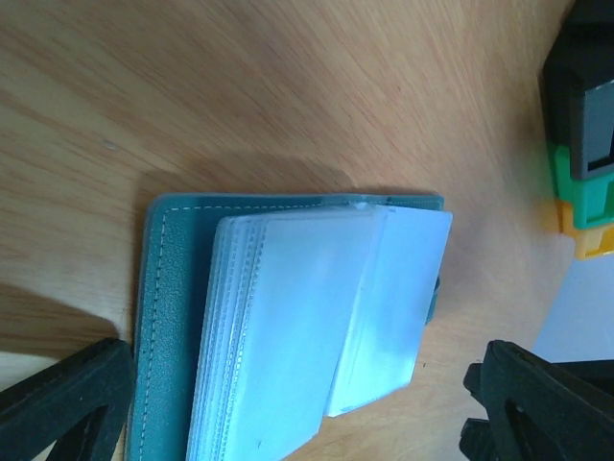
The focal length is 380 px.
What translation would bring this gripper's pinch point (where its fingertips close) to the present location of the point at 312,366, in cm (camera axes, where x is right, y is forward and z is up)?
(0.2, 3.4, -1.4)

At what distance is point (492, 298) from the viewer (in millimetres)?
353

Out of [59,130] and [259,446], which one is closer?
[59,130]

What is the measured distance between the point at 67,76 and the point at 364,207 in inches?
3.63

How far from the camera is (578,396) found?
0.065 metres

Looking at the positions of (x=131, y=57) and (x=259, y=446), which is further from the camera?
(x=259, y=446)

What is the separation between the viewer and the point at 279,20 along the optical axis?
9.9cm

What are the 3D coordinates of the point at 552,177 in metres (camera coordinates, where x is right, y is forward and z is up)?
(0.245, 0.367, 0.050)

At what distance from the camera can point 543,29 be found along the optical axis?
0.751ft

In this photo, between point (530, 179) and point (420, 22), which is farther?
point (530, 179)

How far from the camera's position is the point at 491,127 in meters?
0.221

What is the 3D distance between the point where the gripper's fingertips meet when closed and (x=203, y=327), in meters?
0.029

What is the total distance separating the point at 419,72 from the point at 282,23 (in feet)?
0.244

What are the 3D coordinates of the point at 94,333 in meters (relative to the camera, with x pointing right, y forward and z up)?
(-0.051, 0.090, -0.026)

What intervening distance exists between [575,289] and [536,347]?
0.409 feet

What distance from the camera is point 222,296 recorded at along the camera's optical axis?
9.6cm

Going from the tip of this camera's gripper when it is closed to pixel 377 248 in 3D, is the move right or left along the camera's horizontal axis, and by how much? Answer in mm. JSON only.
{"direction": "right", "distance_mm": 27}

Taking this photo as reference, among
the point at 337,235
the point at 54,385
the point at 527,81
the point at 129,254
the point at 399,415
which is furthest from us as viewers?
the point at 399,415

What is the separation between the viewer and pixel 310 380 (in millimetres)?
131

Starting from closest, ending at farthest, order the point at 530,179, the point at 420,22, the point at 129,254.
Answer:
1. the point at 129,254
2. the point at 420,22
3. the point at 530,179

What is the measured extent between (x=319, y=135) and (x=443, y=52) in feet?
0.260

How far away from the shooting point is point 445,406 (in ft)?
1.174

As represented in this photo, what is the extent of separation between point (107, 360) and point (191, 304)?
0.086ft

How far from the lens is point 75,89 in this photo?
72mm

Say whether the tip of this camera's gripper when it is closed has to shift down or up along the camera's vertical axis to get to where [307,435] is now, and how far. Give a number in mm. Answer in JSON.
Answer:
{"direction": "down", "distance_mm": 46}

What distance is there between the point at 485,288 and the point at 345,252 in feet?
0.821

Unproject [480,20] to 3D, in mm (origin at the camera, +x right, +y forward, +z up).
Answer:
(81, 172, 96)
